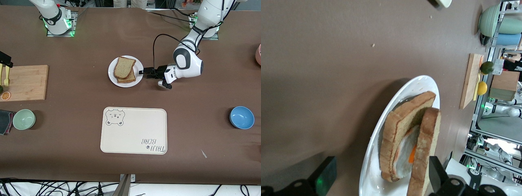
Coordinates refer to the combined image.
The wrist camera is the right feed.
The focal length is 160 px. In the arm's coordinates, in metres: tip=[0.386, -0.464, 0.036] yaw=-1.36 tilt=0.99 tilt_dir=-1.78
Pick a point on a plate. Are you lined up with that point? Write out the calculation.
Plate: pixel (373, 163)
Going straight down, the gripper lands at: (354, 144)
Offset right in the image ≈ 0.020 m
Offset up in the image ≈ -0.044 m
Image right, in the arm's axes = (cos(yaw), sin(yaw)) = (cos(-1.36), sin(-1.36)) = (0.209, -0.978)
Image up, in the arm's axes = (-sin(yaw), cos(yaw)) = (0.978, 0.209)
Move = offset right * image right + offset up * image up = 0.020 * (0.209, -0.978) + (-0.044) * (0.978, 0.209) = (-0.039, -0.029) m
New position = tip + move = (0.386, -0.464) + (-0.039, -0.029) = (0.347, -0.493) m
Length of the move = sqrt((-0.039)^2 + (-0.029)^2) = 0.049 m
Lined up (within 0.02 m)? 0.049 >= 0.02, so no
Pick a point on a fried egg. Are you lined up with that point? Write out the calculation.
Fried egg: pixel (404, 154)
Going straight down, the gripper lands at: (354, 144)
Offset right in the image ≈ 0.059 m
Offset up in the image ≈ -0.044 m
Image right, in the arm's axes = (cos(yaw), sin(yaw)) = (cos(-1.36), sin(-1.36)) = (0.209, -0.978)
Image up, in the arm's axes = (-sin(yaw), cos(yaw)) = (0.978, 0.209)
Move = offset right * image right + offset up * image up = 0.059 * (0.209, -0.978) + (-0.044) * (0.978, 0.209) = (-0.031, -0.067) m
New position = tip + move = (0.386, -0.464) + (-0.031, -0.067) = (0.355, -0.531) m
Length of the move = sqrt((-0.031)^2 + (-0.067)^2) = 0.074 m
Lined up (within 0.02 m)? 0.074 >= 0.02, so no
